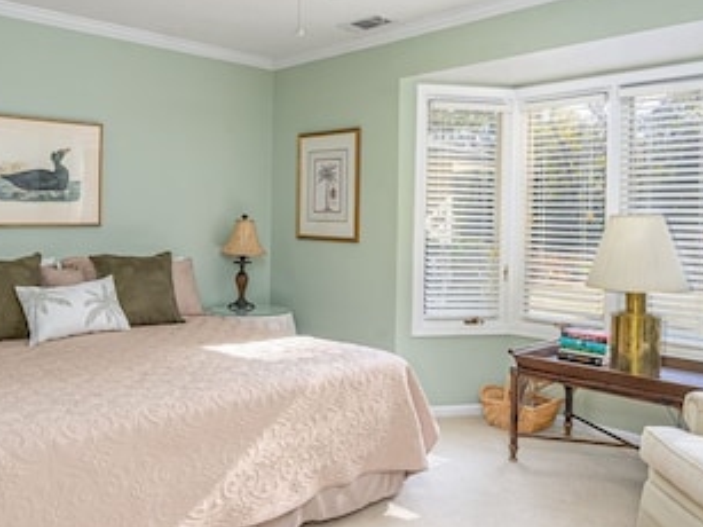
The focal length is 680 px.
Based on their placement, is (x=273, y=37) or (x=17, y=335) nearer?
(x=17, y=335)

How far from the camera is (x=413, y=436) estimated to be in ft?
10.7

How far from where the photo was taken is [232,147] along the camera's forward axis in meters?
5.15

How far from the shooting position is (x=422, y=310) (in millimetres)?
4628

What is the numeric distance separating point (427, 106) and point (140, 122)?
1.98 meters

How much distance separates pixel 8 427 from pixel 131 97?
297 centimetres

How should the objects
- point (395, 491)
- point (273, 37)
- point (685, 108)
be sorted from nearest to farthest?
point (395, 491), point (685, 108), point (273, 37)

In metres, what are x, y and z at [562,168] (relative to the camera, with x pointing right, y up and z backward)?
(1.35, 0.63, -4.49)

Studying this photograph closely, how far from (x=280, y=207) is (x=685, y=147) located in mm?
2820

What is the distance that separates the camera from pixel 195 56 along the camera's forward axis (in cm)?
485

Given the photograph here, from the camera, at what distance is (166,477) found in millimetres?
2314

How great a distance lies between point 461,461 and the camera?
12.6 feet

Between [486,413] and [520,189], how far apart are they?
4.95 ft

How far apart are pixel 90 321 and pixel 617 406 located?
3140 millimetres

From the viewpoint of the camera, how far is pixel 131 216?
4.58 meters

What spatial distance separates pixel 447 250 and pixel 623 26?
5.79ft

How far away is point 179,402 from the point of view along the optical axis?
246cm

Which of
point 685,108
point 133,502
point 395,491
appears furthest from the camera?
point 685,108

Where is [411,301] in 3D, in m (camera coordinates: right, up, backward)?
(0.38, -0.24, -4.64)

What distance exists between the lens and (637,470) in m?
3.84

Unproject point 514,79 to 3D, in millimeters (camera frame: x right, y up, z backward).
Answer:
(1059, 1228, -4502)

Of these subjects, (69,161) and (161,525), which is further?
(69,161)

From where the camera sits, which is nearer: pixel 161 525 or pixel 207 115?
pixel 161 525
